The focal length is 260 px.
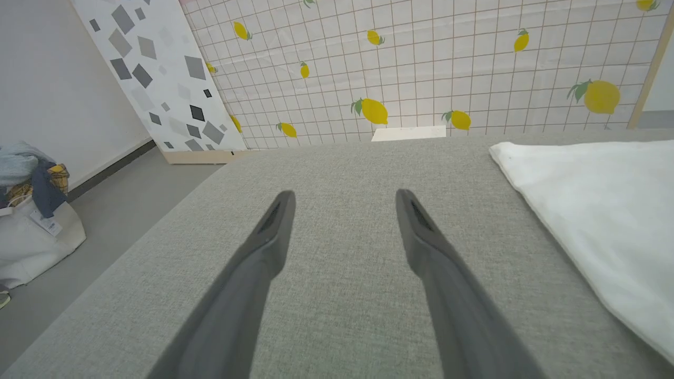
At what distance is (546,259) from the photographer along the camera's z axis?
155mm

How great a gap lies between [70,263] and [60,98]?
0.903m

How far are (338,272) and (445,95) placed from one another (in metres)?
0.728

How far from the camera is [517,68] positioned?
658 millimetres

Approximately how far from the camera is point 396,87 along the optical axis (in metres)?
0.786

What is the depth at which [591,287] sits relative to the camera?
0.135 metres

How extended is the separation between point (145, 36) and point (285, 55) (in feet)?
1.890

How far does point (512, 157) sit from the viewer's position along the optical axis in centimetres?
24.4

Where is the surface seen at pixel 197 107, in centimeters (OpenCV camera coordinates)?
(-57.1, -30.9, 108.5)

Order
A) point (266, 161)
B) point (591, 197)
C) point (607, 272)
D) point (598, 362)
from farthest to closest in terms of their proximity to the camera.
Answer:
point (266, 161) > point (591, 197) > point (607, 272) > point (598, 362)

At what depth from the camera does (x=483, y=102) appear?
73.5 centimetres

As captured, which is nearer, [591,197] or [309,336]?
[309,336]

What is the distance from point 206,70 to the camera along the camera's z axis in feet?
3.139

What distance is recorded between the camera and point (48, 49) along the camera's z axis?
1.183 metres

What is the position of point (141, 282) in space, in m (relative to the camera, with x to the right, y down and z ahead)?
(-0.180, 0.097, 0.239)

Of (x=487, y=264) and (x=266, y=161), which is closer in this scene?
(x=487, y=264)

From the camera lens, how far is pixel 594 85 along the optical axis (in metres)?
0.620

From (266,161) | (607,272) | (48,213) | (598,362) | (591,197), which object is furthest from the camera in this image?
(48,213)

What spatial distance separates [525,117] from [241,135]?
1014 mm

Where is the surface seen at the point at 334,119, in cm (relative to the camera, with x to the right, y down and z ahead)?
(0.3, -21.8, 92.2)

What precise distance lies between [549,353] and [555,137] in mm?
242

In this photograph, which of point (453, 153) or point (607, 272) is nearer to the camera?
point (607, 272)

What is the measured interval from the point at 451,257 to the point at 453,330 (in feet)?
0.076
